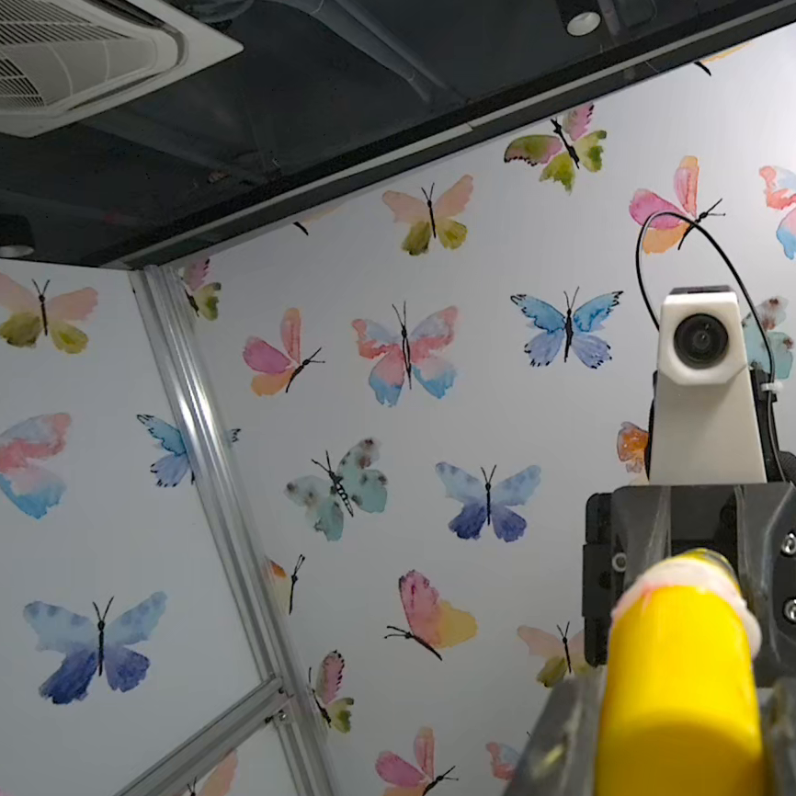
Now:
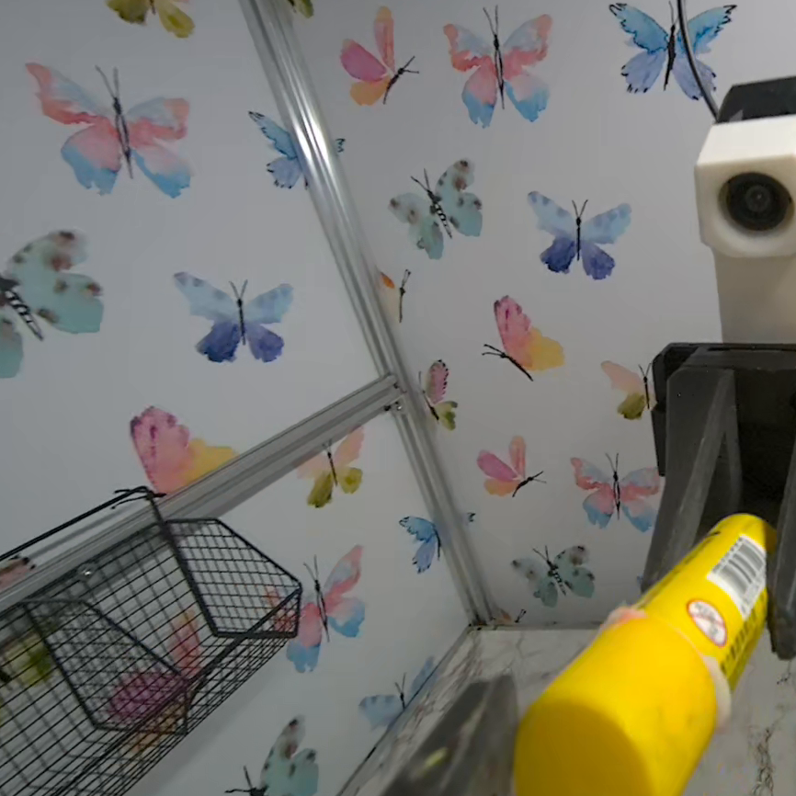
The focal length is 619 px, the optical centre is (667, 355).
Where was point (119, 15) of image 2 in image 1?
[6, 341]
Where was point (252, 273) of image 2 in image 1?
[120, 588]
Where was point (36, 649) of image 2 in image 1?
out of view
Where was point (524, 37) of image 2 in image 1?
[431, 326]
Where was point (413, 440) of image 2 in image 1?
[298, 755]
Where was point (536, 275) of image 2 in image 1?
[445, 544]
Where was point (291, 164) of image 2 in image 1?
[179, 461]
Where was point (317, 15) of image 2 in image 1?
[221, 317]
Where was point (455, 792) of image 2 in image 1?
on the gripper
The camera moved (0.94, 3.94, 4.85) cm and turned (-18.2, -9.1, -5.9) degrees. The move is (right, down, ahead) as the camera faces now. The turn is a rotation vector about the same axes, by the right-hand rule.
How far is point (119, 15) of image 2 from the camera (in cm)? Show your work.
In image 1: (6, 341)
Lens distortion: small, but non-square pixels can throw off triangulation
Depth by eye ≈ 65.3 cm
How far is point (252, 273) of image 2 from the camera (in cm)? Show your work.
In image 1: (120, 588)
Lens distortion: small, but non-square pixels can throw off triangulation
Depth by eye ≈ 75.9 cm
